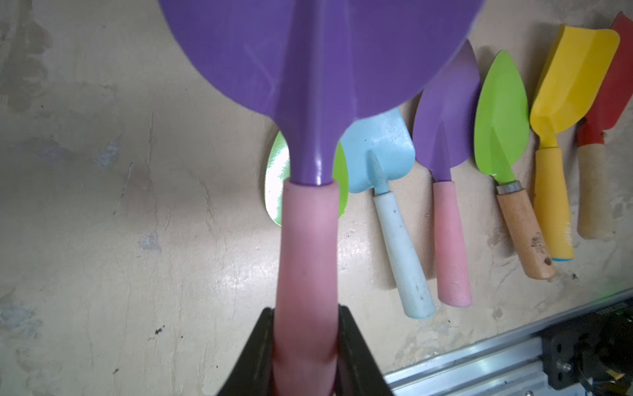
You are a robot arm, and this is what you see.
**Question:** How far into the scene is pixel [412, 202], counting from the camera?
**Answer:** 0.21m.

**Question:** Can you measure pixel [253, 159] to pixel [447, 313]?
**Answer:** It's about 0.24m.

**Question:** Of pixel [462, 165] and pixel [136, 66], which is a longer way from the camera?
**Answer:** Probably pixel [462, 165].

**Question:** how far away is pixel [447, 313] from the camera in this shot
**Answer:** It's 0.23m away.

